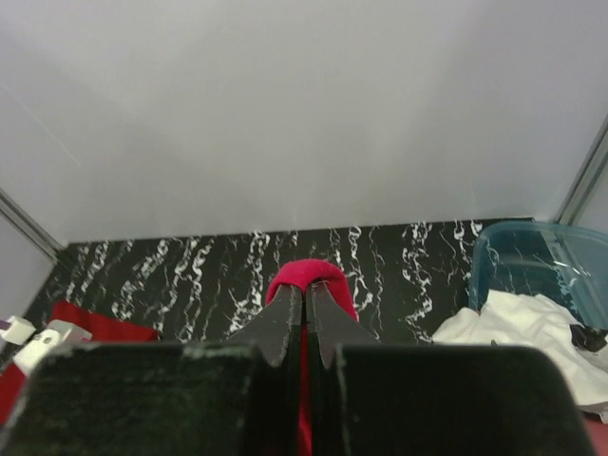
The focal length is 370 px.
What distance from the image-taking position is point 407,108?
0.606 meters

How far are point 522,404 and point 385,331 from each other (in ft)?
2.163

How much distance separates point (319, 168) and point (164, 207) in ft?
1.182

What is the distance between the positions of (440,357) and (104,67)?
69.2 centimetres

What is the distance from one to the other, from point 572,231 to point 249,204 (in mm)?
636

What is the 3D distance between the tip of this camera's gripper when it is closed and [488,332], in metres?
0.466

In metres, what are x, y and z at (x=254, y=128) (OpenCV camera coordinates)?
(-0.094, -0.181, 0.650)

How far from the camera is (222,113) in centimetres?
63.1

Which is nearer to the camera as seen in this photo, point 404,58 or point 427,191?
point 404,58

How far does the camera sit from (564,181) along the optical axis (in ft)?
2.312

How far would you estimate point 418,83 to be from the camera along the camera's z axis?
57.2cm

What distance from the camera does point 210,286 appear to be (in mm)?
782

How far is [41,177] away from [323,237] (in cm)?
60.5

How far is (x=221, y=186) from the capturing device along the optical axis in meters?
0.763

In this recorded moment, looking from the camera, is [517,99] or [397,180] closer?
[517,99]

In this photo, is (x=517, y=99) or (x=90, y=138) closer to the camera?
(x=517, y=99)

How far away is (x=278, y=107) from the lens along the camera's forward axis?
0.618m

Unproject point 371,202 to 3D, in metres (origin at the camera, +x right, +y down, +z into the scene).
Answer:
(0.133, -0.061, 0.775)

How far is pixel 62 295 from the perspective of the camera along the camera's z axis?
2.697ft

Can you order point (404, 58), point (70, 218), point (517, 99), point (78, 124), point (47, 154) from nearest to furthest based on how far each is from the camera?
point (404, 58) < point (517, 99) < point (78, 124) < point (47, 154) < point (70, 218)

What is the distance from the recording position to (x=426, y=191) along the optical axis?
2.438ft

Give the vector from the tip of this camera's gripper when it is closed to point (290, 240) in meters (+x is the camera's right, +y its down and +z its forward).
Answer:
(-0.037, 0.000, 0.685)

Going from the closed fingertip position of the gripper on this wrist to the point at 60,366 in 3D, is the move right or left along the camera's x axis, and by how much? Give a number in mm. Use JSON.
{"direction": "left", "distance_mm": 21}

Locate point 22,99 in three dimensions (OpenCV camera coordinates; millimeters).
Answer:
(-488, -227, 628)

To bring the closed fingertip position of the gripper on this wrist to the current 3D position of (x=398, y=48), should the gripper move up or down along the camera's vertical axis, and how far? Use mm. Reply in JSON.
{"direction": "up", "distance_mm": 284}

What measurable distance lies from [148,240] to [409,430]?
3.129ft

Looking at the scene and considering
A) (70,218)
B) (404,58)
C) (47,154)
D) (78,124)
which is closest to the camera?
(404,58)
